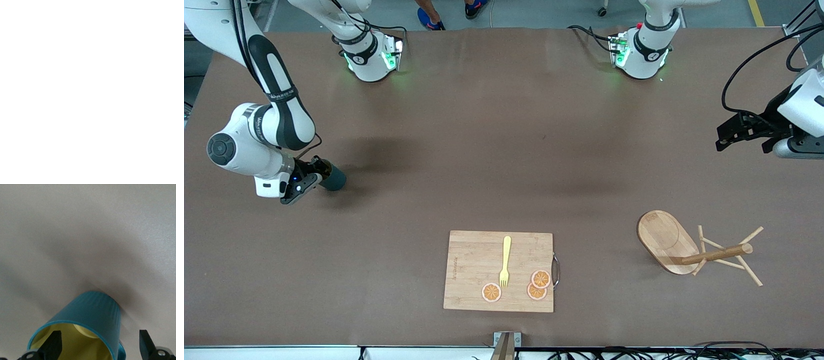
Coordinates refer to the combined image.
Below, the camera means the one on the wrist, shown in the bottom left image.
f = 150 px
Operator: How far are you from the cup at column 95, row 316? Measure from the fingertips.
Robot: 3.1 centimetres.
